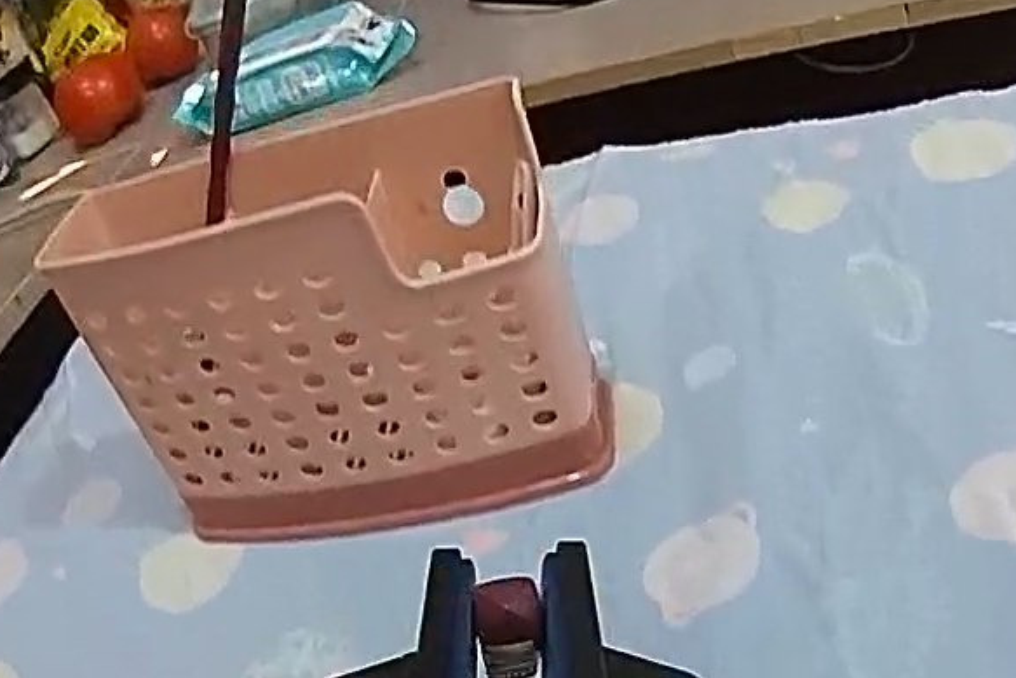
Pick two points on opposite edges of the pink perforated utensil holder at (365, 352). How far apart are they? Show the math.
Actual size ≈ 16.1 cm
Opposite edges: (271, 139), (377, 527)
Apparent size = √((377 − 271)² + (527 − 139)²) = 402 px
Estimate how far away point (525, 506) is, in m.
0.415
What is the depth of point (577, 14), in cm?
78.5
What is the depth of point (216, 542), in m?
0.450
